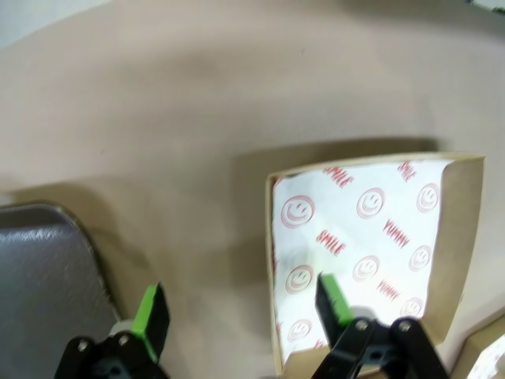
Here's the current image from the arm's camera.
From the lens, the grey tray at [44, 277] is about 158mm away.
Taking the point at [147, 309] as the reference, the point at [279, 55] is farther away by 32mm.
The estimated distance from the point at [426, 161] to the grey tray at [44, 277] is 263mm.
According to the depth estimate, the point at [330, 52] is 139mm from the camera.
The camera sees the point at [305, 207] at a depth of 156mm.
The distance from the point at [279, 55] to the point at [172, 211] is 103mm.
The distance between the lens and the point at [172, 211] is 155mm.
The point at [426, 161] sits 151mm from the camera.
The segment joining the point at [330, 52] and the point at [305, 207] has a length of 87mm.
